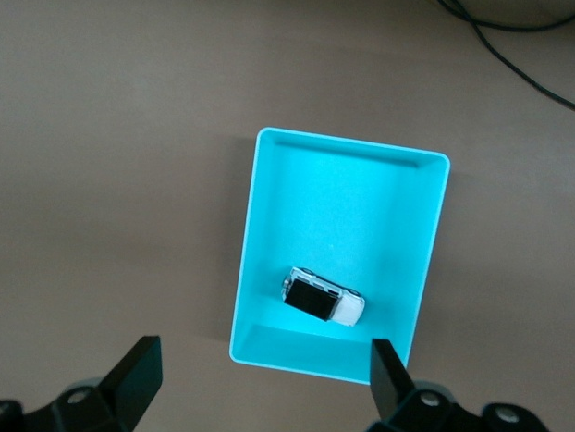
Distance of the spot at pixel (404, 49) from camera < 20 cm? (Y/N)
N

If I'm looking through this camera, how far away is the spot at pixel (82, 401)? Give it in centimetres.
10.5 cm

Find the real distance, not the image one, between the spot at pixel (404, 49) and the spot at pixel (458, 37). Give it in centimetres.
6.9 cm

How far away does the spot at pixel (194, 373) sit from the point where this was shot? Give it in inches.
21.3 in

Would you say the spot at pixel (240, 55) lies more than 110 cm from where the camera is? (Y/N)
N

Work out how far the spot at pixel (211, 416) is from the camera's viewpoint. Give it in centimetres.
54.9 cm

